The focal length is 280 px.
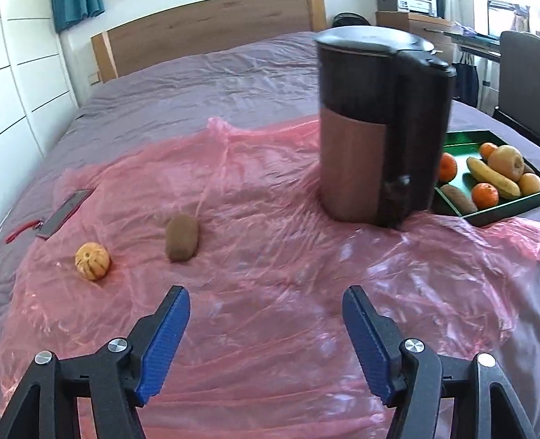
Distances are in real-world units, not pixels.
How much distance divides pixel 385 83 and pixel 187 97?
3.018ft

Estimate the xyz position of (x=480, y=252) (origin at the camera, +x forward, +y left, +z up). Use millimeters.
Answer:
(238, -236, -36)

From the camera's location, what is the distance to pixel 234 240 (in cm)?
33.7

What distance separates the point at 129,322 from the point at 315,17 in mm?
1948

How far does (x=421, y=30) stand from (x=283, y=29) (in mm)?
949

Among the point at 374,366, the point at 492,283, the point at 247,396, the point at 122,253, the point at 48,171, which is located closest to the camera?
the point at 374,366

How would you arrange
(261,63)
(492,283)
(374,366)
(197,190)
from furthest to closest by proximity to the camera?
(261,63)
(197,190)
(492,283)
(374,366)

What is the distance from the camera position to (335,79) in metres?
0.235

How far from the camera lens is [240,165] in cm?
45.0

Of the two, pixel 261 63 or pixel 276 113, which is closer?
pixel 276 113

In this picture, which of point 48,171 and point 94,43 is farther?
point 94,43

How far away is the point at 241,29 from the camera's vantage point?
143.3cm

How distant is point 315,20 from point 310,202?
1720 millimetres

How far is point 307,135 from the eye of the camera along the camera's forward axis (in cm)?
47.3

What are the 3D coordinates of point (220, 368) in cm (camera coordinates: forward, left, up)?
(21.3, 4.3, -13.2)

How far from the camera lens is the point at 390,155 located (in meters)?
0.260

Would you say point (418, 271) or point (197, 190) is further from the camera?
point (197, 190)

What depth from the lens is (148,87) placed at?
3.803 ft

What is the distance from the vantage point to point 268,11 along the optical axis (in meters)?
1.392

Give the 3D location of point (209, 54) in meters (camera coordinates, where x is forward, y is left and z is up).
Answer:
(1.281, 0.325, 0.907)

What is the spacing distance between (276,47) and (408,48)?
132.2cm

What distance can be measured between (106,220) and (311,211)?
12.70 inches

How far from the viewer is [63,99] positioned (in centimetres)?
127.7
